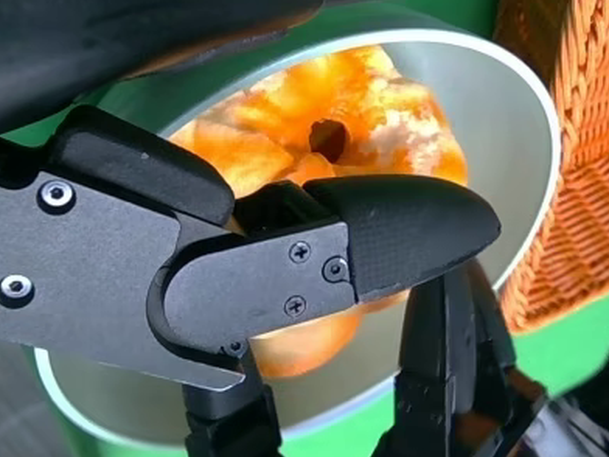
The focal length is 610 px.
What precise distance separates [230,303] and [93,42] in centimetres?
5.8

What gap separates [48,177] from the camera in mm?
96

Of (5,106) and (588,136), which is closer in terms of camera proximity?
(5,106)

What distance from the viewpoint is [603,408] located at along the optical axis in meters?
2.672

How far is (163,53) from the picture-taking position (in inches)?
3.21

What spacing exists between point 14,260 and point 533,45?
0.229m

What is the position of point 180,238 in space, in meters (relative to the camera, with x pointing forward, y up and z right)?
(0.112, -0.002, -0.022)

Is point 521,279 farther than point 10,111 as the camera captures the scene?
Yes

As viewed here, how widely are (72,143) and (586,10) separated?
0.178 m

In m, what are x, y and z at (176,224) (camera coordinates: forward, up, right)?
(0.109, 0.001, -0.022)

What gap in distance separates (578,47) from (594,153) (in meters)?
0.217

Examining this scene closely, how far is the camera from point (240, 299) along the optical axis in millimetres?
118

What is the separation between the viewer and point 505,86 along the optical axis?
0.667ft

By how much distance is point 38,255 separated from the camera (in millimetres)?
99

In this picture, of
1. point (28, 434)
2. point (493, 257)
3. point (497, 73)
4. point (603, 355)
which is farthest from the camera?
point (28, 434)

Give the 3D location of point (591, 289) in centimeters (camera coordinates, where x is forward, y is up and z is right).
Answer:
(37.7, -3.9, 18.1)

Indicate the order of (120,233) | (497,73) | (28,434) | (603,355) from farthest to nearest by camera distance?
(28,434)
(603,355)
(497,73)
(120,233)

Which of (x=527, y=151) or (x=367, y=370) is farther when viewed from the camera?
(x=367, y=370)

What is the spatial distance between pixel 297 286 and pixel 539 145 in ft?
0.447

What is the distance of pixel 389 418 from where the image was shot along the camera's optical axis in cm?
59.4

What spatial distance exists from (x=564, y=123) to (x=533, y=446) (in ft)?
8.800

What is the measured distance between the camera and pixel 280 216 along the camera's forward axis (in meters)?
0.132

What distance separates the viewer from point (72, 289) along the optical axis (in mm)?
104
